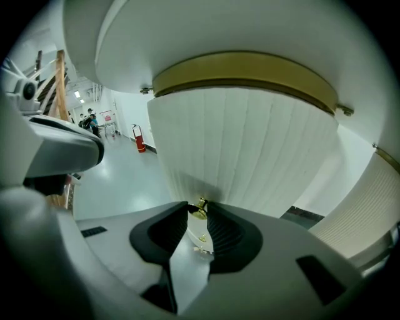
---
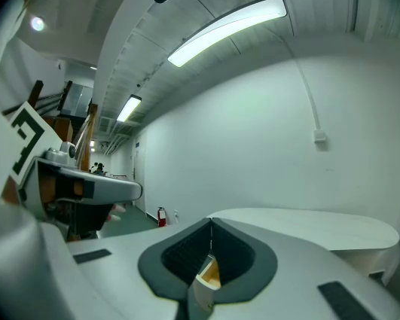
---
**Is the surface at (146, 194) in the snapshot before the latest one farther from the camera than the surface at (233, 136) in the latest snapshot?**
No.

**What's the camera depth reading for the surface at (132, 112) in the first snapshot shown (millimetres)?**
1440 mm.

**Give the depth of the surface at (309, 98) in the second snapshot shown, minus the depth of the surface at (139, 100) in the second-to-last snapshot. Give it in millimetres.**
-497 mm.

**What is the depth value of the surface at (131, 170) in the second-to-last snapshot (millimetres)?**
1039 mm.

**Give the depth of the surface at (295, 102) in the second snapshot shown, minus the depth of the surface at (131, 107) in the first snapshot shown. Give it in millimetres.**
-682 mm.

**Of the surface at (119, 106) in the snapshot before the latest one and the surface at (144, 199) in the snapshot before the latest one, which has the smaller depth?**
The surface at (144, 199) in the snapshot before the latest one.

